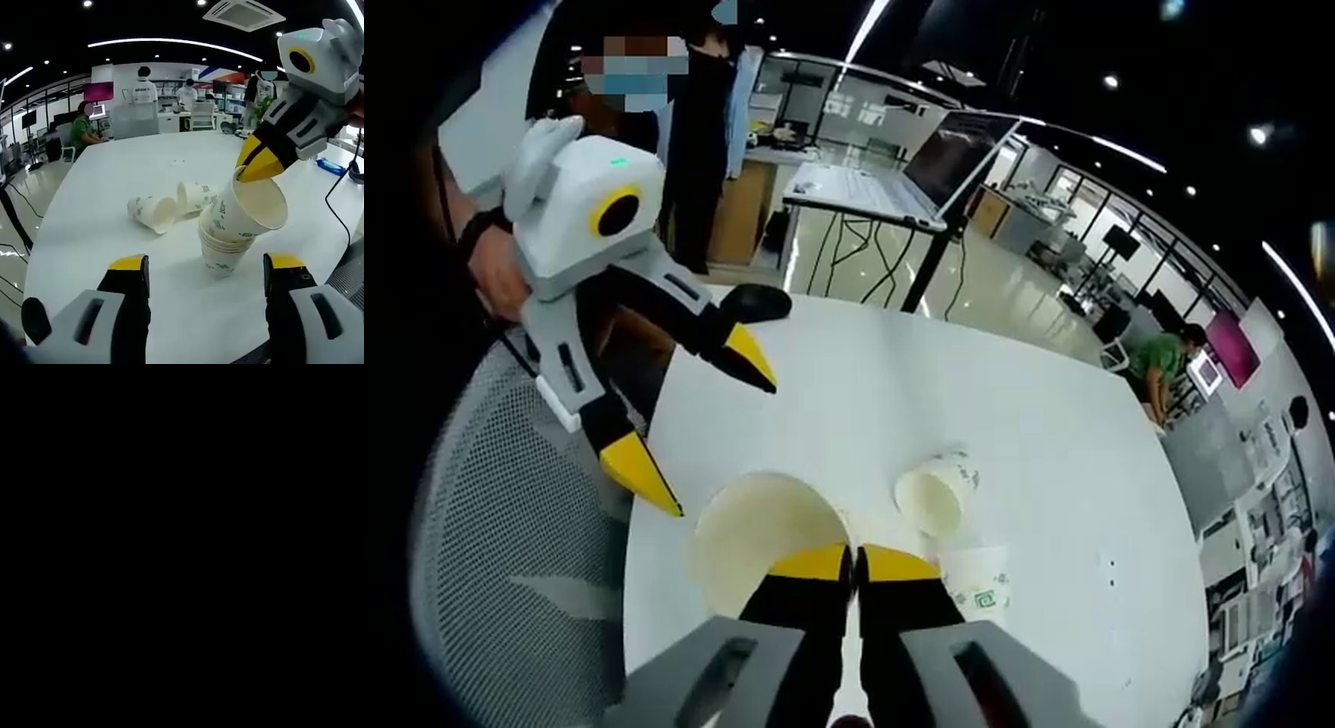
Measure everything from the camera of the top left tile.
Estimate the camera's range to the white table near column 95, row 204. Answer in inches.
~15.5 inches.

Estimate the camera's range to point column 324, row 129. Answer in inches.
~3.7 inches.

Estimate the camera's range to point column 183, row 189. Answer in inches.
~13.5 inches.

Estimate the camera's range to point column 333, row 133. Answer in inches.
~3.7 inches.

Estimate the camera's range to point column 239, row 182. Answer in inches.
~6.3 inches.

Estimate the camera's range to point column 236, row 137. Answer in inches.
~41.7 inches.

Which object has the greater depth, point column 309, row 71 or point column 133, row 155?
Point column 133, row 155.

